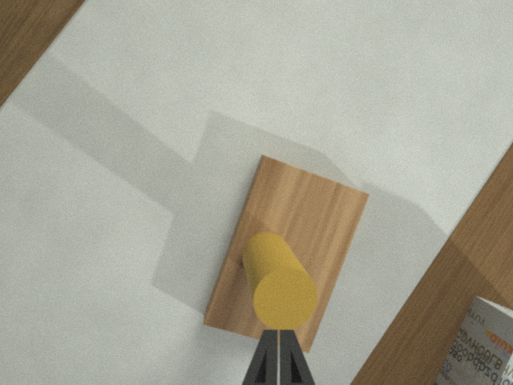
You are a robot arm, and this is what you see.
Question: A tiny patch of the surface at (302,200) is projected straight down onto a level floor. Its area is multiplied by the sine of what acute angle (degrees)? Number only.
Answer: 90

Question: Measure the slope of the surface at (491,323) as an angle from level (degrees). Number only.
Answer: 90

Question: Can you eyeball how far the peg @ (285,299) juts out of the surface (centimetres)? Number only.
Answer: 6.5

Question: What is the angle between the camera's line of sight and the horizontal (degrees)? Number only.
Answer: 80

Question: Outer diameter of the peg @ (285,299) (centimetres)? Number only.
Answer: 2.7

